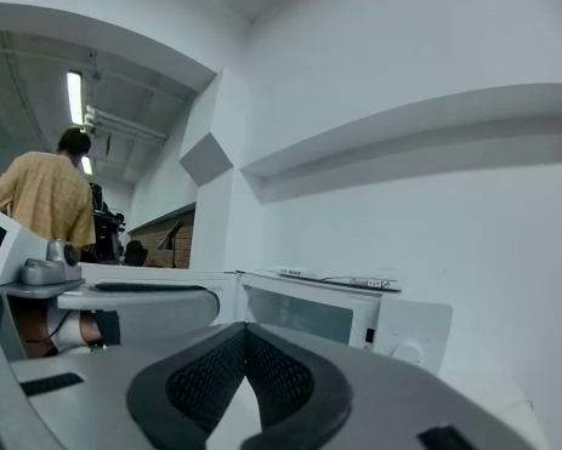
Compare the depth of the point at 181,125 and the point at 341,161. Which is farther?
the point at 181,125
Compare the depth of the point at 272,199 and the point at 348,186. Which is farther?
the point at 272,199
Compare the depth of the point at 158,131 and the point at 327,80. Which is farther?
the point at 158,131
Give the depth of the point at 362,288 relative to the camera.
28.7cm
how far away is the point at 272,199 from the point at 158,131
287.0cm
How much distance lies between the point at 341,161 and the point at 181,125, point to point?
229.2cm
